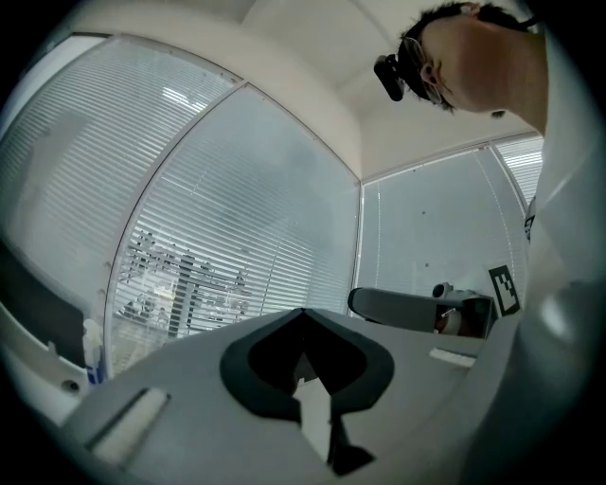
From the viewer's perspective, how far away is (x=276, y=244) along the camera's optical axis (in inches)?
24.41

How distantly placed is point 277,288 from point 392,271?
702 mm

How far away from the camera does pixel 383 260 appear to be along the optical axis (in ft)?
2.85

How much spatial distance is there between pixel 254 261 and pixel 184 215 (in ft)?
1.01

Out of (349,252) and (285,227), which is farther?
(349,252)

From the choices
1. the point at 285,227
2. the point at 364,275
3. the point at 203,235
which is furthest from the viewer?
the point at 364,275

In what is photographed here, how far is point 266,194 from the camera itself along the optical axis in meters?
0.61

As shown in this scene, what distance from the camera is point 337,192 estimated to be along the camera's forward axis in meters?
0.95

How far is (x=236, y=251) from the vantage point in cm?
50.7

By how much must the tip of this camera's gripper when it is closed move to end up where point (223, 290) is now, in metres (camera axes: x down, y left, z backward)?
(0.127, 0.292, -0.352)

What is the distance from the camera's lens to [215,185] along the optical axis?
0.47 m

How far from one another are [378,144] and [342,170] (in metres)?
0.67

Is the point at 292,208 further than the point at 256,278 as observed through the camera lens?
Yes

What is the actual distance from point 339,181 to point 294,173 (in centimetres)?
41.6

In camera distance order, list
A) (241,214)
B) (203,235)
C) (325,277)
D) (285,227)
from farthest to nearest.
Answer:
1. (325,277)
2. (285,227)
3. (241,214)
4. (203,235)

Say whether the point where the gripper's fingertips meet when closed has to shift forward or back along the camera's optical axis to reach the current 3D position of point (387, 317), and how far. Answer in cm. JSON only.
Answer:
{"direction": "back", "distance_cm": 2.0}

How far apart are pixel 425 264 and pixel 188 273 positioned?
1.11 m

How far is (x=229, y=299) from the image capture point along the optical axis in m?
0.47

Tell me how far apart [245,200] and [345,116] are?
1.58m

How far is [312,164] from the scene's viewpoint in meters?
0.82

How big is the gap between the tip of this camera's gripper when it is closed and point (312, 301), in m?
0.67

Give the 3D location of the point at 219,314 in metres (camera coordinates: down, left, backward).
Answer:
(0.265, 0.300, -0.437)

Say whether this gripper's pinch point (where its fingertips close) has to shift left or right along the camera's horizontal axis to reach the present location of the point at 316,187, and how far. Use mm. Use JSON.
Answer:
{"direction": "right", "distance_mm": 75}

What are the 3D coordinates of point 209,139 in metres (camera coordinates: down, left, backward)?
(-0.416, 0.383, -0.454)

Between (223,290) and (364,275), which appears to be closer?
(223,290)

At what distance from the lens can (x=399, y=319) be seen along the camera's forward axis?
0.281 ft

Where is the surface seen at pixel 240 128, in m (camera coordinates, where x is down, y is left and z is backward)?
(-0.532, 0.292, -0.543)
